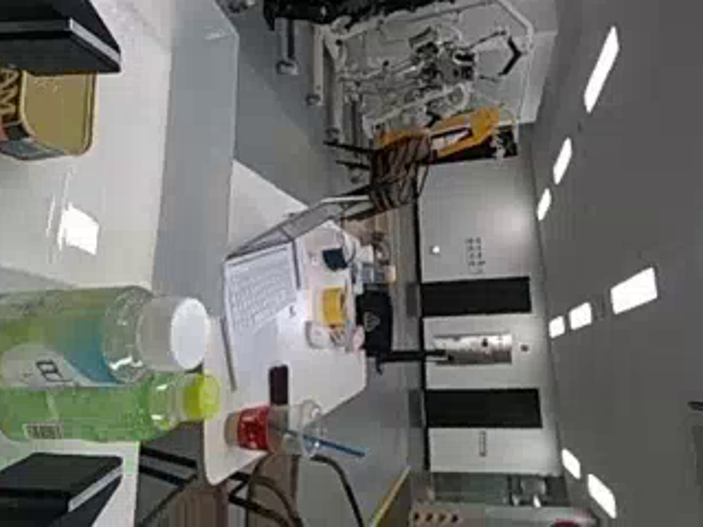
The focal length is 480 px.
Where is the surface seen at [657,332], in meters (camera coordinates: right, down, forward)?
(2.611, 0.591, 3.990)

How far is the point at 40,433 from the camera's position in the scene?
33.1 cm

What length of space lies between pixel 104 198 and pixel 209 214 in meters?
0.101

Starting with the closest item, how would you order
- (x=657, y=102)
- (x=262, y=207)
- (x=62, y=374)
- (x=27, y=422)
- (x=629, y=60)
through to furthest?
(x=62, y=374)
(x=27, y=422)
(x=262, y=207)
(x=657, y=102)
(x=629, y=60)

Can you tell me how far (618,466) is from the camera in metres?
5.135

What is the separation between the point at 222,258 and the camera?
19.39 inches

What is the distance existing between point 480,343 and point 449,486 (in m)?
2.758

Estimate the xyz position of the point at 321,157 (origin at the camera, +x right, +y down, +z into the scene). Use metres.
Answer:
(-0.250, -0.904, 4.047)

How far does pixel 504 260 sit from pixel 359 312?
770.0 cm

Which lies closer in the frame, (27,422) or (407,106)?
(27,422)

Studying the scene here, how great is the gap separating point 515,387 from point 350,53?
6.789 m

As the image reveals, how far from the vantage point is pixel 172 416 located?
32.2 cm

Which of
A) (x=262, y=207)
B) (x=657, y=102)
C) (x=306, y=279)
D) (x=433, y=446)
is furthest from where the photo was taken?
(x=433, y=446)

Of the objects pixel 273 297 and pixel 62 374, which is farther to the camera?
pixel 273 297

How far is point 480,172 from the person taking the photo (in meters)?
9.071

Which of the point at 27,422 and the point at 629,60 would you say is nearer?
the point at 27,422

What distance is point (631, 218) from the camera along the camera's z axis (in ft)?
14.654

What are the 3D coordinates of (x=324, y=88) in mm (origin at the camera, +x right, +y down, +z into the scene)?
(-242, -1548, 4215)

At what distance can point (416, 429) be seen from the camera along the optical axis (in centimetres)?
855.8

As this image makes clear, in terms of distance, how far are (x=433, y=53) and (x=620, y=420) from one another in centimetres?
420.5

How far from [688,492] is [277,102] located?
4.201 m

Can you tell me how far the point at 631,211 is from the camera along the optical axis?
4.459 metres

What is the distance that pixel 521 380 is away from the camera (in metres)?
8.911
